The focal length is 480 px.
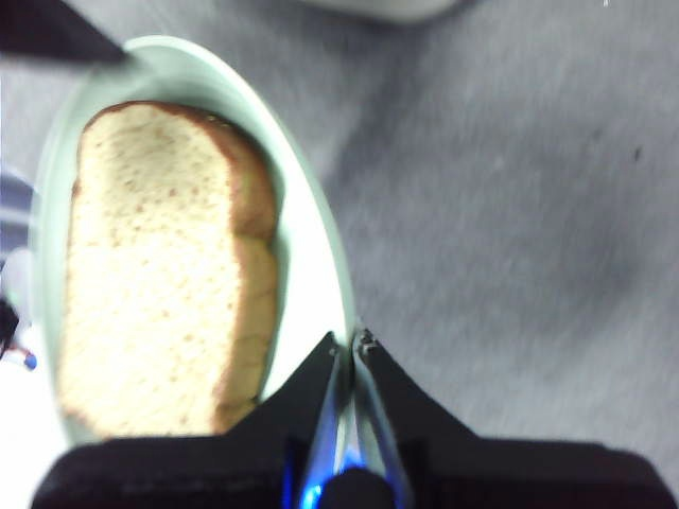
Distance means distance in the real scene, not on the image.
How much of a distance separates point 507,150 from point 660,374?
0.505 ft

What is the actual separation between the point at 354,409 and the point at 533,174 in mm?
230

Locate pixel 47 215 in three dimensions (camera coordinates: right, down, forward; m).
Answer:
(-0.125, -0.015, 0.200)

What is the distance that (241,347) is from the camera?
15.8cm

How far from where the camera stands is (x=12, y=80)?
21.66 inches

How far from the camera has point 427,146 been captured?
1.071ft

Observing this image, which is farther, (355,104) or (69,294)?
(355,104)

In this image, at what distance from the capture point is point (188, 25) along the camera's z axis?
0.44m

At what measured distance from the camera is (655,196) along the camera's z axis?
0.881ft

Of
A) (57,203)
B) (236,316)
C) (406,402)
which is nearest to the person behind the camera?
(406,402)

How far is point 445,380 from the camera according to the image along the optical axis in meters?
0.31

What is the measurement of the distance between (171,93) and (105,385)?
0.11 metres

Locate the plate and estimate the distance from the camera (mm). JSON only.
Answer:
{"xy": [308, 244], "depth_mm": 151}

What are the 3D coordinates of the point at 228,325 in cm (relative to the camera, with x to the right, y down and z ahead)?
(-3.9, 2.4, 15.7)

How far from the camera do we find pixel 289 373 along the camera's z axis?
0.16 metres

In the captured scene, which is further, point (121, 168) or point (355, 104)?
point (355, 104)

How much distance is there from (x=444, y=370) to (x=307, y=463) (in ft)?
0.81

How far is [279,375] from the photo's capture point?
0.16 metres
